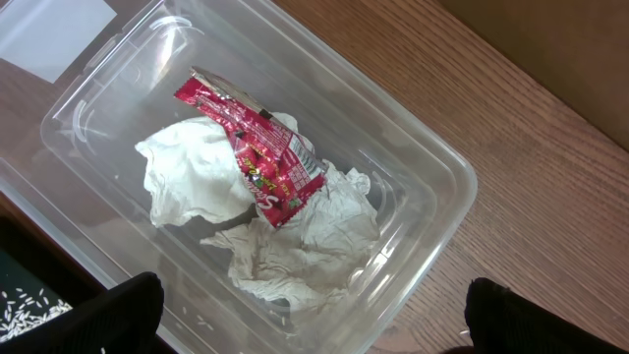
**Right or left: which way to slide the gripper toward the white paper located at (49, 28)?**
left

**As viewed from the wrist camera, by how much is the white paper located at (49, 28) above or below the gripper's line?**
up 6.9 cm

**How far in front of the tool tip does the white paper located at (49, 28) sit along the approach axis, ignoring sideways offset?**
19.5 cm

